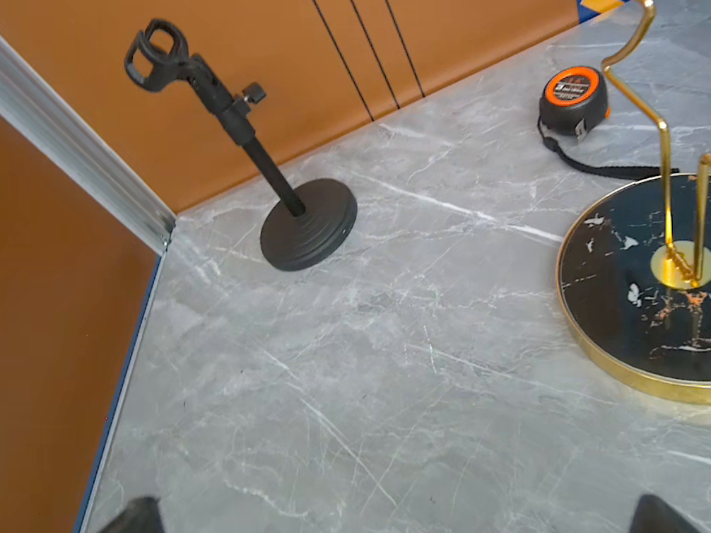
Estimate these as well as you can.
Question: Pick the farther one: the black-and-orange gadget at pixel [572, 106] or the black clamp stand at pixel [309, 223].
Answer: The black clamp stand.

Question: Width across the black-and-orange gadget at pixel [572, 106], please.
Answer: 5.8 cm.

